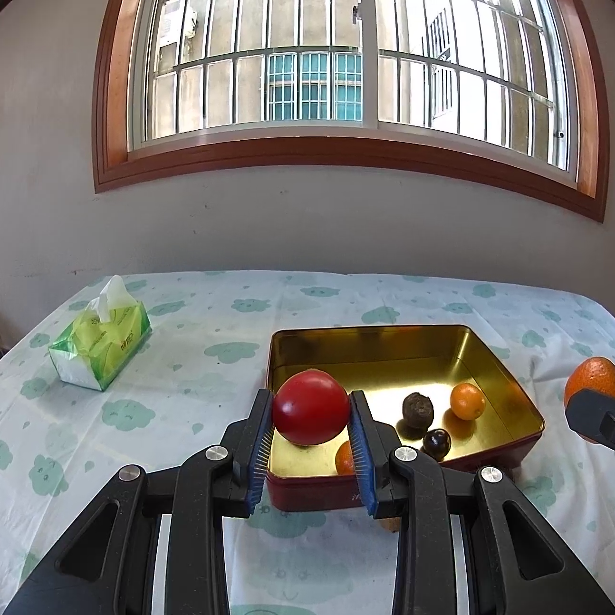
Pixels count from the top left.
Question: A person stands opposite the camera, facing it. Is 'reach left from the dark wrinkled fruit at <418, 406>' the right advice for getting the red tomato at <312, 406>? Format: JSON
Answer: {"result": "no"}

Question: Were the photo reflected across its horizontal midline, where would the dark wrinkled fruit at <418, 406> end up, right or left? Format: JSON
Answer: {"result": "right"}

